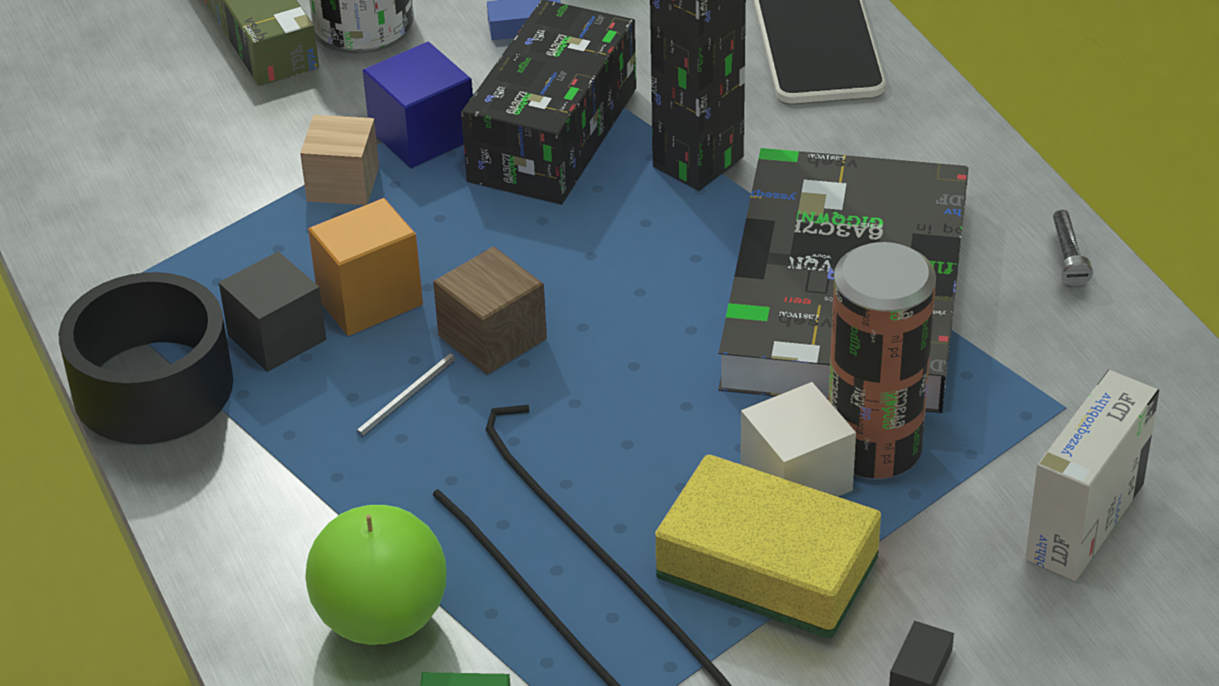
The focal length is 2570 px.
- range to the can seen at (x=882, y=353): 135 centimeters.
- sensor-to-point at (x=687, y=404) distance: 146 centimeters.
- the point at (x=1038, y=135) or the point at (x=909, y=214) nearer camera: The point at (x=909, y=214).
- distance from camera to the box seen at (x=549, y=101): 158 centimeters.
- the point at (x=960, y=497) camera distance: 141 centimeters.
